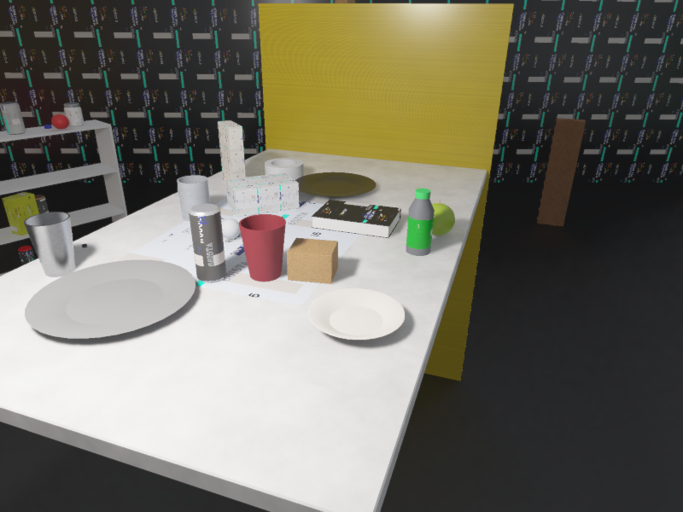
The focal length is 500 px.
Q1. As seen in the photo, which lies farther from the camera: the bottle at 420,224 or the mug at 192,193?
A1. The mug.

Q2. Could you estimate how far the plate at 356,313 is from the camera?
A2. 804 millimeters.

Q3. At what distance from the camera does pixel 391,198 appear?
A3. 1338 millimeters.

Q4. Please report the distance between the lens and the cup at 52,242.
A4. 880 millimeters.

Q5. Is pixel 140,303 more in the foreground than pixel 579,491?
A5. Yes.

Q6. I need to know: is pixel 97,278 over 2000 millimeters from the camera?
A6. No.

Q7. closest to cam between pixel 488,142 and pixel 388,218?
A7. Pixel 388,218.

